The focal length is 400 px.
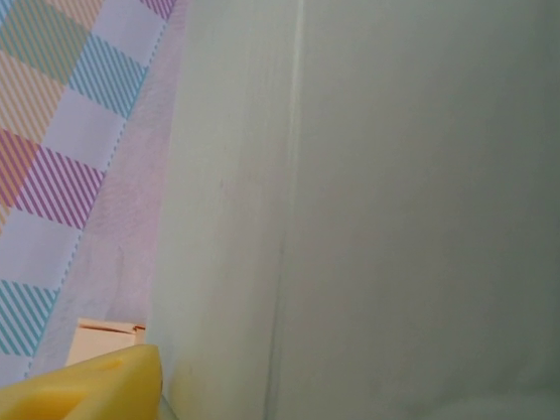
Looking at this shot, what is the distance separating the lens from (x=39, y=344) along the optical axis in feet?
1.578

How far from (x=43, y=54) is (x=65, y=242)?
247 millimetres

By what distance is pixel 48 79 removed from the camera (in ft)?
1.697

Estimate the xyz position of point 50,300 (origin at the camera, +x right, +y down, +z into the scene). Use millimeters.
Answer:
(-307, 122, 525)

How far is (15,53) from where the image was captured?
1.609 ft

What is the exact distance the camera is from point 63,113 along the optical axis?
0.531 m

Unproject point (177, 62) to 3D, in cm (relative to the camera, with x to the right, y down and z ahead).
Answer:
(-13.0, -18.7, 50.5)

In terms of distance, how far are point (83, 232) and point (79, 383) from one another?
1.632 feet

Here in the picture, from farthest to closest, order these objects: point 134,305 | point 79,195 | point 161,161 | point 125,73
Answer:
point 125,73
point 79,195
point 161,161
point 134,305

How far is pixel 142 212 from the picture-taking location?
0.426 m

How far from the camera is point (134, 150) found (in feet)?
1.639

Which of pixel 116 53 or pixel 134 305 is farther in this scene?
pixel 116 53

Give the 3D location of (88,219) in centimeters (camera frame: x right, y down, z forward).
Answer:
(-25.6, 1.2, 52.6)

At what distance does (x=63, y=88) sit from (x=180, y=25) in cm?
17.9

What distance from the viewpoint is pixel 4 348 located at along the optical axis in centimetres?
48.9

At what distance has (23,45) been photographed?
49.6 cm

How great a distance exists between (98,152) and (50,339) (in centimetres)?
25.7

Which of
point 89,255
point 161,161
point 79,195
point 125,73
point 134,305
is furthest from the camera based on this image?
point 125,73

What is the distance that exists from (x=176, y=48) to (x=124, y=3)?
0.143 meters

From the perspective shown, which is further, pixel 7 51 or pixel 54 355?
pixel 7 51

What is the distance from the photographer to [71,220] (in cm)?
54.1

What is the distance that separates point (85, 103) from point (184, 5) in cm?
19.7

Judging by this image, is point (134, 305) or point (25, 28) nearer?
point (134, 305)
